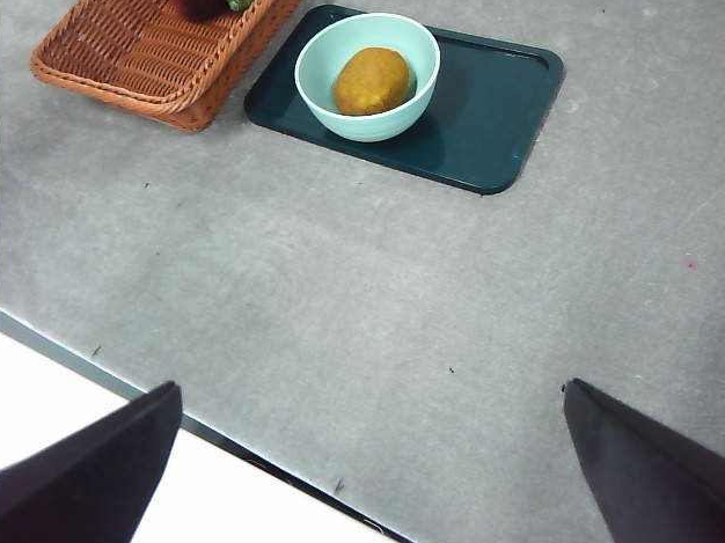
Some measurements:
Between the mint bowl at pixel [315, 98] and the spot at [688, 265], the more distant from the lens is the mint bowl at pixel [315, 98].
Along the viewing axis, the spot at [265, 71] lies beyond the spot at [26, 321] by 8.9 cm.
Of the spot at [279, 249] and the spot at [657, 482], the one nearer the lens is the spot at [657, 482].
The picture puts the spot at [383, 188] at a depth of 44.4 cm.
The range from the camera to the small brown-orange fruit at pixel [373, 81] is 43.4 cm.
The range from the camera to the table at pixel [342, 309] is 39.7 cm.
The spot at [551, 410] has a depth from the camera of 34.2 cm.
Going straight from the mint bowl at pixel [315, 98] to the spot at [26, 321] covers 30.0 cm.
